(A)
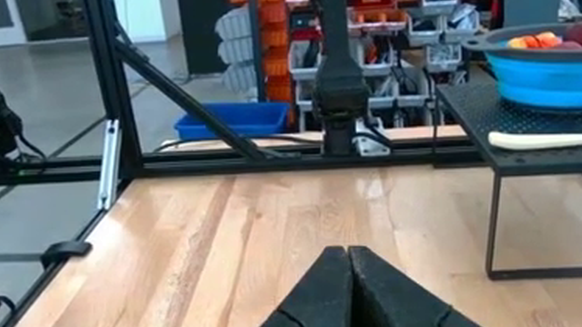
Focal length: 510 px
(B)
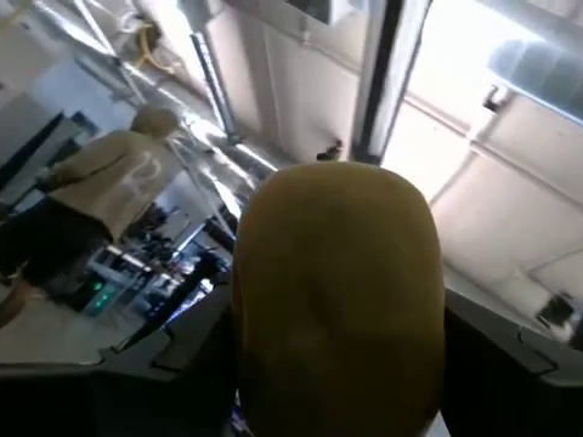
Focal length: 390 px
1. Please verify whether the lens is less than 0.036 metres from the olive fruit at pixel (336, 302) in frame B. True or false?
false
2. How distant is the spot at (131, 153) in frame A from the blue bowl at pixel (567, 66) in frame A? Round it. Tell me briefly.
Around 0.66 metres, point to point.
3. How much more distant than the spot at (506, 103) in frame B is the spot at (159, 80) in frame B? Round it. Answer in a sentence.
It's 1.75 metres deeper.
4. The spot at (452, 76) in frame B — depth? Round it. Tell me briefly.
Close to 2.45 metres.
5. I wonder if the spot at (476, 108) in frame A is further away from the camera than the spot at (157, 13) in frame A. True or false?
false
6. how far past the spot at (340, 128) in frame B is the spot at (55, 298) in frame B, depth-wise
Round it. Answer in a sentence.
I'd say 1.15 metres.
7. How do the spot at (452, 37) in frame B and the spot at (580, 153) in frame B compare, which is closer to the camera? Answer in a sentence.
I'd say the spot at (452, 37) in frame B.
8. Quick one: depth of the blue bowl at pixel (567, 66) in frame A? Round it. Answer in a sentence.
It's roughly 0.56 metres from the lens.
